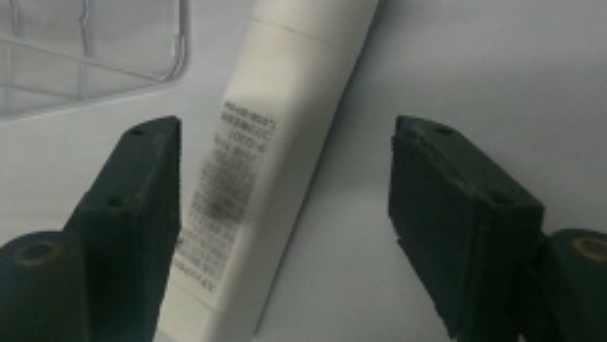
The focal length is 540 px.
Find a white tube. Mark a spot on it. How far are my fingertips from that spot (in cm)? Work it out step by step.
Where the fingertips would meet: at (282, 158), depth: about 11.2 cm
White tube: at (274, 139), depth: about 11.1 cm
Forward = object depth - fingertip depth = 11.1 - 11.2 = -0.1 cm
Right of the fingertips: about -0.2 cm
Down from the fingertips: about -0.4 cm
Distance = sqrt(forward^2 + right^2 + down^2) = sqrt((-0.1)^2 + (-0.2)^2 + (-0.4)^2) = 0.5 cm
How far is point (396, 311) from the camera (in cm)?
11.2
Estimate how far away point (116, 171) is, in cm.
8.2
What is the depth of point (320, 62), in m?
0.108
